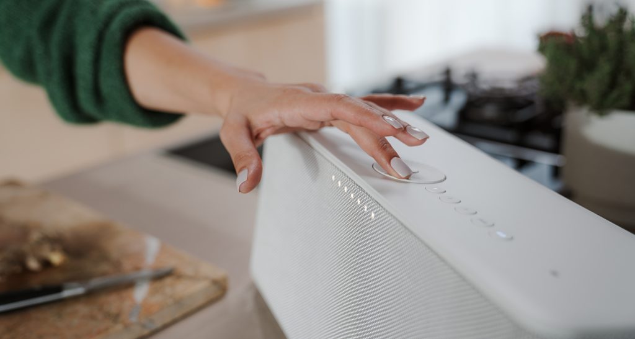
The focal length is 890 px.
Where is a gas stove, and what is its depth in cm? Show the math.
Location: (493, 117)
Edges: (355, 92), (563, 157)
Size in pixels = sqrt((563 - 355)**2 + (157 - 92)**2) = 218 px
Physical size ~ 25.0 cm
Depth = focal length * physical size / size in pixels = 890 * 25.0 / 218 = 102.1 cm
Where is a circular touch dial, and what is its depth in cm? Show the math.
Location: (417, 174)
Edges: (373, 168), (445, 177)
Size in pixels = sqrt((445 - 373)**2 + (177 - 168)**2) = 73 px
Physical size ~ 4.7 cm
Depth = focal length * physical size / size in pixels = 890 * 4.7 / 73 = 57.3 cm
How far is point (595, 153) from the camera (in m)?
0.77
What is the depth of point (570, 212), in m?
0.52
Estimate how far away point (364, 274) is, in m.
0.56
